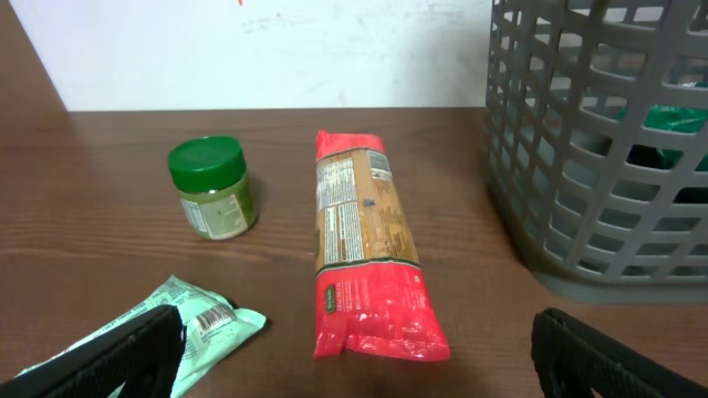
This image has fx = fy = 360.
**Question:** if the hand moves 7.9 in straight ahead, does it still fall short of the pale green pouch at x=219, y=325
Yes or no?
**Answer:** no

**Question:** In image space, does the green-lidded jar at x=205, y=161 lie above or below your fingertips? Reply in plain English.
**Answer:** In the photo, the green-lidded jar at x=205, y=161 is above the fingertips.

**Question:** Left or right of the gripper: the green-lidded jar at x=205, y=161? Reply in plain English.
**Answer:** To line up with the green-lidded jar at x=205, y=161, the gripper must shift left.

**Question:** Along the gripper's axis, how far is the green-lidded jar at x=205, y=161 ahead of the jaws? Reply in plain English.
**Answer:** Moving straight along its axis, the tool tip reaches the level of the green-lidded jar at x=205, y=161 after 22.7 cm.

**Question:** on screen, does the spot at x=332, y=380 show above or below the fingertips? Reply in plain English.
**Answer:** The spot at x=332, y=380 appears below the fingertips in the image.

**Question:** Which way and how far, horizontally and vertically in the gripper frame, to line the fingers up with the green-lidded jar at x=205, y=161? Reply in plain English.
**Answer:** The sideways and vertical offset from the gripper's axis to the green-lidded jar at x=205, y=161 is 13.3 cm left and 3.7 cm down.

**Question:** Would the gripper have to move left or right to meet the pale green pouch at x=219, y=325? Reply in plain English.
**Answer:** For alignment with the pale green pouch at x=219, y=325, the direction of travel is left.

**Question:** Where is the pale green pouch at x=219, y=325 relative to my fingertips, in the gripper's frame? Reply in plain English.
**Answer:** In the end effector's own frame, reaching the pale green pouch at x=219, y=325 takes a move of 9.1 cm left, 10.9 cm down and 10.7 cm forward.

